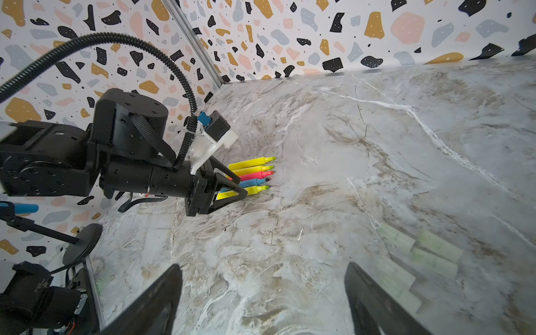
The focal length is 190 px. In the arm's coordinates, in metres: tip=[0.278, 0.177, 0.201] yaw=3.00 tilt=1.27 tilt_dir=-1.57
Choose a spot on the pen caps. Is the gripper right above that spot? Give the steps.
Pen caps: pixel (435, 246)
Spot straight below the gripper: (329, 323)
Offset right in the image ≈ 0.133 m
Offset up in the image ≈ 0.055 m
Image right, in the arm's axes = (cos(yaw), sin(yaw)) = (cos(3.00), sin(3.00)) = (-0.990, 0.141)
Image up, in the arm's axes = (-sin(yaw), cos(yaw)) = (-0.141, -0.990)
Move = offset right · image right + offset up · image up = 0.133 · (-0.990, 0.141) + 0.055 · (-0.141, -0.990) = (-0.139, -0.036) m
Goal = tip + move = (0.278, 0.177) + (-0.139, -0.036) = (0.139, 0.141) m
Distance to move = √((-0.139)² + (-0.036)²) = 0.144 m
Lined up (within 0.02 m)? 0.144 ≥ 0.02, so no
